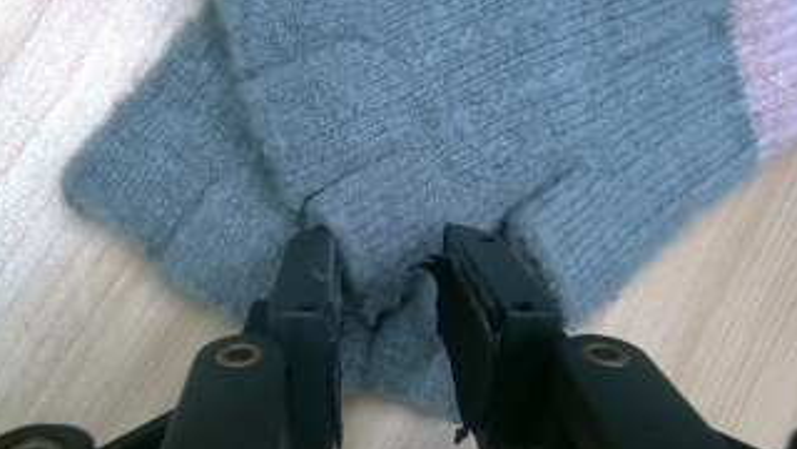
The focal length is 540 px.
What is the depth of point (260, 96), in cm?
11.1
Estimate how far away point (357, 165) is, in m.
0.102
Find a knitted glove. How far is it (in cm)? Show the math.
Position in the image: (524, 111)
Edge pixels: (70, 198), (716, 198)
Apparent size = 716 − 70 = 646 px
Actual size ≈ 14.8 cm
Depth = focal length × actual size / apparent size = 540 × 14.8 / 646 = 12.4 cm
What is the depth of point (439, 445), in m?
0.120
